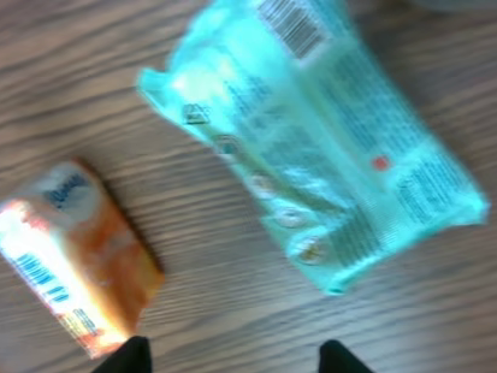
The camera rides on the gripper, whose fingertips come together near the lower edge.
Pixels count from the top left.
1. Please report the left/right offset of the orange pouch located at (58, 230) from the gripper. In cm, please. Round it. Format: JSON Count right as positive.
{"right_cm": -7}
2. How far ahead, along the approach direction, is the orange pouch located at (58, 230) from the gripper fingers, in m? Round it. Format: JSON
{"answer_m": 0.06}
